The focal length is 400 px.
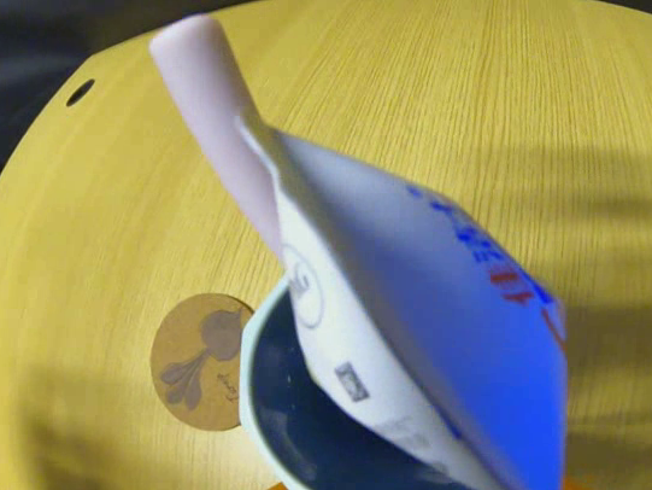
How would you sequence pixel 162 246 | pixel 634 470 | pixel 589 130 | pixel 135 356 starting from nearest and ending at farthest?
1. pixel 634 470
2. pixel 589 130
3. pixel 135 356
4. pixel 162 246

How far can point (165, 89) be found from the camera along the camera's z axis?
1.086ft

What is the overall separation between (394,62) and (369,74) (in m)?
0.022

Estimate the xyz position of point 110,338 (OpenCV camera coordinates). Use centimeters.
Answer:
(-15.3, 6.5, 23.1)

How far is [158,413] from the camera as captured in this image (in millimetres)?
199

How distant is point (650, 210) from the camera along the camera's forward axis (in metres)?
0.157

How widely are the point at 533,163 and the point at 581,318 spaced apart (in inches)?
3.95

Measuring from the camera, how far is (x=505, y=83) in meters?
0.220

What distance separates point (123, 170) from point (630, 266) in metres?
0.367

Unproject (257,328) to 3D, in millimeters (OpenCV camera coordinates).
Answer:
(-16, 21, 87)

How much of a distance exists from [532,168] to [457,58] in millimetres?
121

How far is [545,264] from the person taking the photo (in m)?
0.166

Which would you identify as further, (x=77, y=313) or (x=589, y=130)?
(x=77, y=313)

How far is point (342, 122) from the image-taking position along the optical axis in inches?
9.45

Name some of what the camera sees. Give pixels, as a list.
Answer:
- toothpaste (426, 328)
- cup (347, 473)

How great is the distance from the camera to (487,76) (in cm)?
22.6

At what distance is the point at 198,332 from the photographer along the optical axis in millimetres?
206

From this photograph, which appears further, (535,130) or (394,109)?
(394,109)
